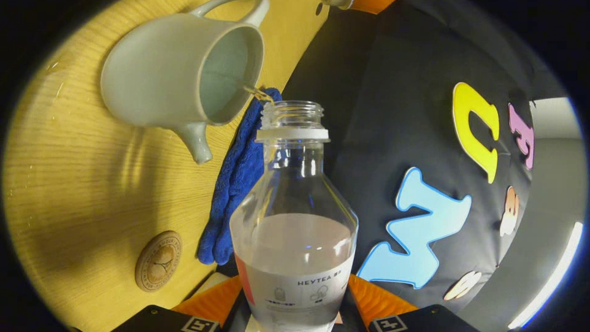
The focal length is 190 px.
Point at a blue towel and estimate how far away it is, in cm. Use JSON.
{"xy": [241, 172], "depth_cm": 30.2}
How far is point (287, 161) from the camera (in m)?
0.077
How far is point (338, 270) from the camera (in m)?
0.073
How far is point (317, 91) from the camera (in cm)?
41.3
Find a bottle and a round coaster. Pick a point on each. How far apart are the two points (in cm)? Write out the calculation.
Bottle: at (293, 221), depth ≈ 7.1 cm
Round coaster: at (151, 271), depth ≈ 16.9 cm
Difference in the image plane ≈ 20.0 cm
Depth difference = 16.9 - 7.1 = 9.8 cm
Total distance = √(difference in the image plane² + depth difference²) = √(20.0² + 9.8²) = 22.3 cm
